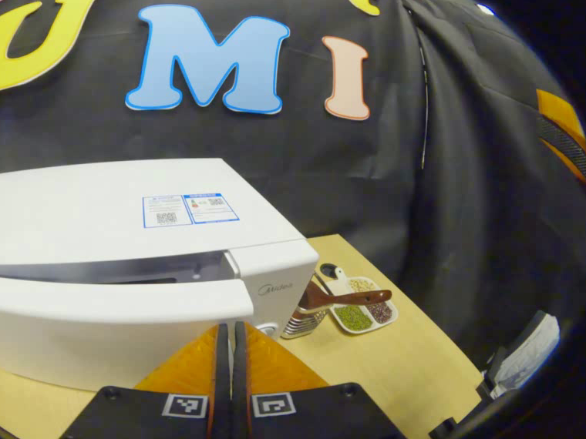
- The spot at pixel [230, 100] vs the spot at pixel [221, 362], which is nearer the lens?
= spot at pixel [221, 362]
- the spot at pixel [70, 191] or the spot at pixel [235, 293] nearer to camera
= spot at pixel [235, 293]
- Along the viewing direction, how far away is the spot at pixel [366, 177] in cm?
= 75.8
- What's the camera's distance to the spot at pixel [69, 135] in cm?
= 30.1
